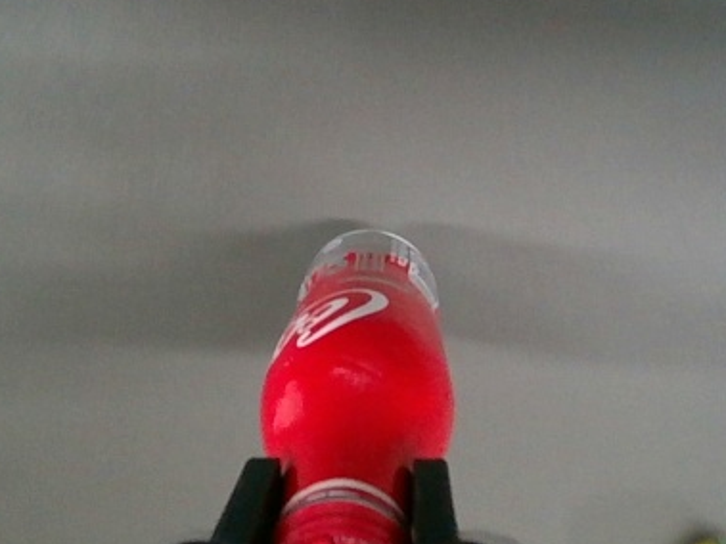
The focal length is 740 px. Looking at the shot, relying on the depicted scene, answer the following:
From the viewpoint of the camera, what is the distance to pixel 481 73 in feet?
1.013

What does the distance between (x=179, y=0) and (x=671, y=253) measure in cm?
24.3

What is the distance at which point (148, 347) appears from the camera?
35.6cm

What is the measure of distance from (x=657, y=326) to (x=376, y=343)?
0.759 feet

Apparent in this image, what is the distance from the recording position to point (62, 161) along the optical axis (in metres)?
0.326

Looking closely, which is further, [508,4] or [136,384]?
[136,384]

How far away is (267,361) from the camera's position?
0.356 metres

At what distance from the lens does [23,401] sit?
367 mm

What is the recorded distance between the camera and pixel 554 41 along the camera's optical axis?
30.4cm

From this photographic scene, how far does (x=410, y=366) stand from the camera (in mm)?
158

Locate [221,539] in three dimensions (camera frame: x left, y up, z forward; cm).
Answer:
(2.3, -4.2, 11.9)

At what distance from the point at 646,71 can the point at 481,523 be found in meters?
0.237

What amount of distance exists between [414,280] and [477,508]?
0.690 ft

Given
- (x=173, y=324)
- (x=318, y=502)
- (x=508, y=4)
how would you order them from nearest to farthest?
1. (x=318, y=502)
2. (x=508, y=4)
3. (x=173, y=324)

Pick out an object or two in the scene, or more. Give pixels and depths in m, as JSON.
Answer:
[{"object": "bottle", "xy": [357, 391], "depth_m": 0.147}]

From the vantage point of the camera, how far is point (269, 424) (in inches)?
6.18

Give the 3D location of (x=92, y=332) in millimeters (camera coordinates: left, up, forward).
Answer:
(128, -28, 353)

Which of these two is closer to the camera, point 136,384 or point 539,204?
point 539,204
